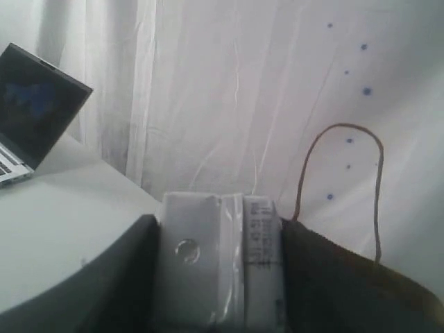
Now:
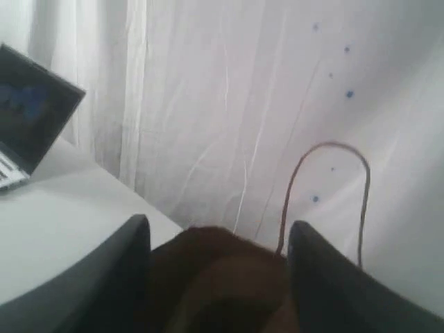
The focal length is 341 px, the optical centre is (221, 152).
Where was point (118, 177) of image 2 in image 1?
[124, 174]
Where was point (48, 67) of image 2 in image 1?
[57, 66]
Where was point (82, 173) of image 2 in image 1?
[88, 171]
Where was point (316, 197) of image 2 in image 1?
[330, 195]
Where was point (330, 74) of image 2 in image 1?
[345, 69]
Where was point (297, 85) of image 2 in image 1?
[310, 81]
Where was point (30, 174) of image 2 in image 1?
[35, 169]
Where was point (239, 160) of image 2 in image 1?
[249, 159]
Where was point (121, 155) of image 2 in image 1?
[128, 154]
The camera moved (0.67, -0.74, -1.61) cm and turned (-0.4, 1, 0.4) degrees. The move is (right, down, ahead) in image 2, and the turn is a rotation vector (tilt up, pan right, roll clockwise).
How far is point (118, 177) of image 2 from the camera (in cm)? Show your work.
In image 1: (124, 174)
Lens distortion: small
Corrected for the turn = (124, 174) rotated by (0.4, -1, -0.4) degrees = (118, 172)
Shift in y = 172 − 177 = -5 px, too small to triangulate
Depth by eye ≈ 101.3 cm
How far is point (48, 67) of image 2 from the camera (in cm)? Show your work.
In image 1: (57, 66)
Lens distortion: small
Corrected for the turn = (57, 66) rotated by (0.4, -1, -0.4) degrees = (49, 64)
Shift in y = 64 − 67 = -3 px, too small to triangulate
Depth by eye ≈ 107.9 cm
